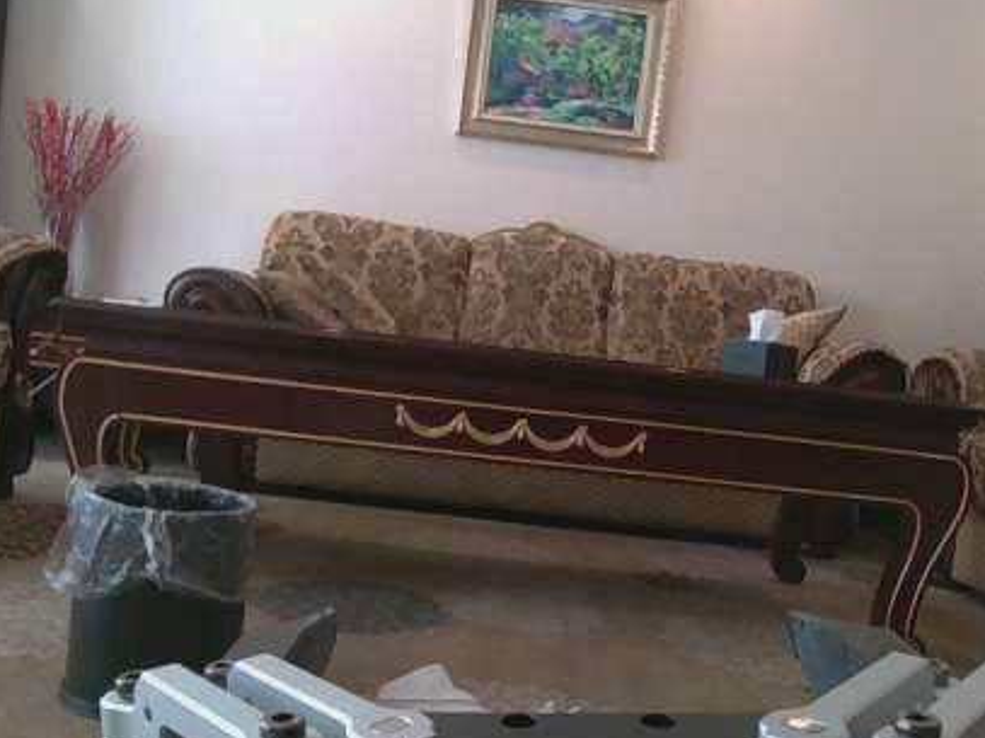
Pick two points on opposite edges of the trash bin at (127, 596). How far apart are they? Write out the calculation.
True size ≈ 24.1 cm
Opposite edges: (51, 587), (243, 611)
Size in the image = √((243 - 51)² + (611 - 587)²) = 193 px
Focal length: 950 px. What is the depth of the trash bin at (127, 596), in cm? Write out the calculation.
Distance = focal length · true size / size in the image = 950 · 24.1 / 193 = 118.6 cm
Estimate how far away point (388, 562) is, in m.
2.193
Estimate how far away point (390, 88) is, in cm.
375.6
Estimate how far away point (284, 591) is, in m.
1.816
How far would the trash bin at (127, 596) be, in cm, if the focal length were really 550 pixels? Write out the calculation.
Distance = focal length · true size / size in the image = 550 · 24.1 / 193 = 68.7 cm
